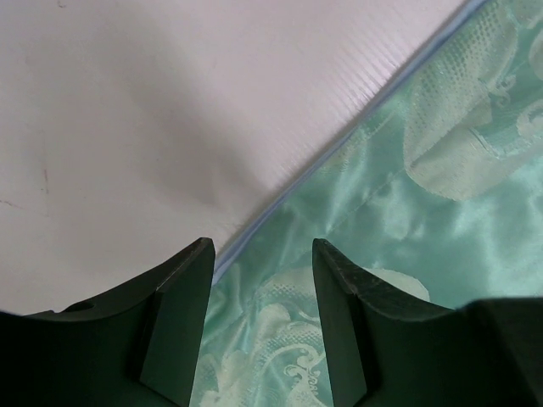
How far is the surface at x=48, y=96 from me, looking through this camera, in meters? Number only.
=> 0.148
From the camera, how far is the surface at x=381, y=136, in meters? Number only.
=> 0.153
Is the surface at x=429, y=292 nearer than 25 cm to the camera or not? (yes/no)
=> Yes
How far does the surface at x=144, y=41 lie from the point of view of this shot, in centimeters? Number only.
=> 14.1
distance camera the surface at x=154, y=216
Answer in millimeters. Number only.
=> 167
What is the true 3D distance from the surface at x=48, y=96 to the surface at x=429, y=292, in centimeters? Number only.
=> 21.3
